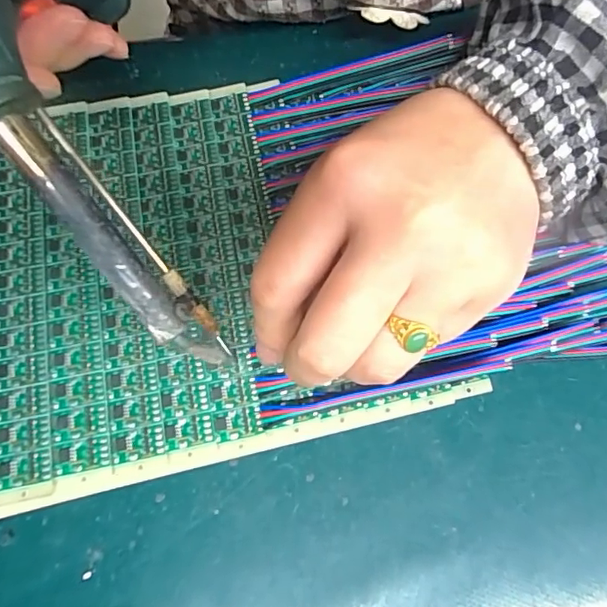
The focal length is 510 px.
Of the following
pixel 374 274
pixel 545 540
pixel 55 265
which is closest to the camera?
pixel 374 274

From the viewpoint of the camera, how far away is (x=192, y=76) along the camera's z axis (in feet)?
0.85

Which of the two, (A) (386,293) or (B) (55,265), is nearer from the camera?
(A) (386,293)

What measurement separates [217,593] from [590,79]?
8.92 inches

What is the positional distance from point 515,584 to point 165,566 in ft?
0.45

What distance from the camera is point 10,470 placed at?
0.639 ft

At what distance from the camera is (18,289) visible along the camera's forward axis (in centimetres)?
21.3

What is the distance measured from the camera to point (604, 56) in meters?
0.15

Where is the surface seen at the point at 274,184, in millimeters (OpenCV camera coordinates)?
(-13, -54, 231)

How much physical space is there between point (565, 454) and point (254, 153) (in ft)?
0.61

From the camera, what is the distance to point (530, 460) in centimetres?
20.1

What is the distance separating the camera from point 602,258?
0.21 m

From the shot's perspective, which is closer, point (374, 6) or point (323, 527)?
point (323, 527)

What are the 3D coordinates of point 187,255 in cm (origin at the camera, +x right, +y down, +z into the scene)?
(-4.9, -2.1, 22.1)

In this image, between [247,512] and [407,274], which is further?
[247,512]

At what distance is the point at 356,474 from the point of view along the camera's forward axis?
20.8cm

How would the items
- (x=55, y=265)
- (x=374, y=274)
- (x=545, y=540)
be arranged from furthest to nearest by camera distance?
(x=55, y=265) > (x=545, y=540) > (x=374, y=274)

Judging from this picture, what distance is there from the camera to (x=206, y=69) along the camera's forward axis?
259mm

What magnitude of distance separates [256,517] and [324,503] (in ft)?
0.09

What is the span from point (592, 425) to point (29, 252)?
9.57 inches

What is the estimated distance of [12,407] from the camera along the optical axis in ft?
0.66

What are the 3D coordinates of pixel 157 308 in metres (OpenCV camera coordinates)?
(-0.049, 0.002, 0.176)

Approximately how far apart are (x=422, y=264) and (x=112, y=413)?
0.14m
